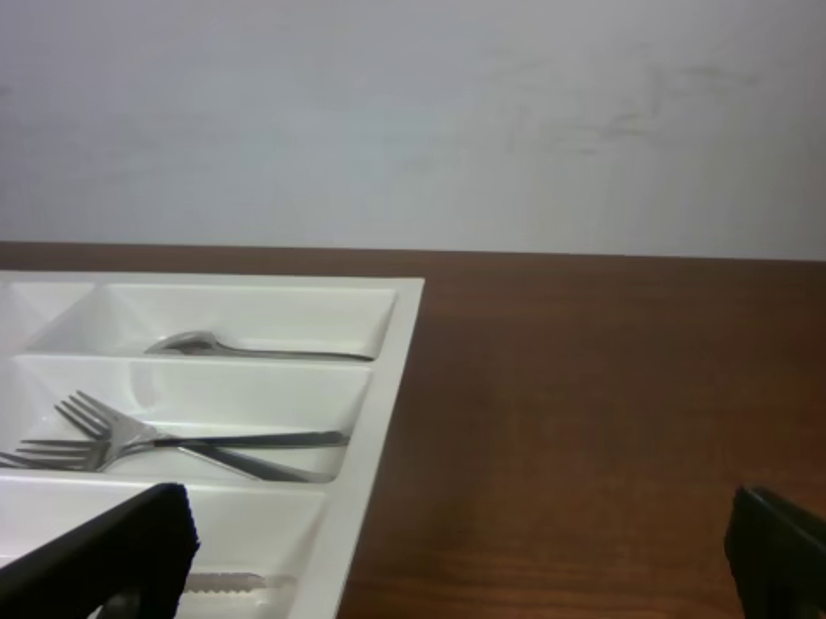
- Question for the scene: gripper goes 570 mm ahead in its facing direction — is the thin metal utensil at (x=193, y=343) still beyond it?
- no
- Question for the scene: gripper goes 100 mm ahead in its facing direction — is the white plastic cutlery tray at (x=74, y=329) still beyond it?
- yes
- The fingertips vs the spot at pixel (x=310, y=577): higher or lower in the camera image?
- In the camera image, the fingertips appear higher than the spot at pixel (x=310, y=577).
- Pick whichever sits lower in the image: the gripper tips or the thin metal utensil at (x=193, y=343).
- In the image, the gripper tips appear lower than the thin metal utensil at (x=193, y=343).
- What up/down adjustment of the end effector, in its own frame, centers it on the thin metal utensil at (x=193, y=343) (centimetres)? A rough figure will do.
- In gripper coordinates, the vertical correction needed to align with the thin metal utensil at (x=193, y=343) is 14 cm down.
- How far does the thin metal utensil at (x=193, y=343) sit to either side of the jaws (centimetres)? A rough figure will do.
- Should be 21 cm to the left.
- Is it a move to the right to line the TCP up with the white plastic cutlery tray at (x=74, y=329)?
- no
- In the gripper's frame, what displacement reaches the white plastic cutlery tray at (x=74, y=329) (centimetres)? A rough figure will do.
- The gripper should go 29 cm to the left, 12 cm down and 30 cm forward.
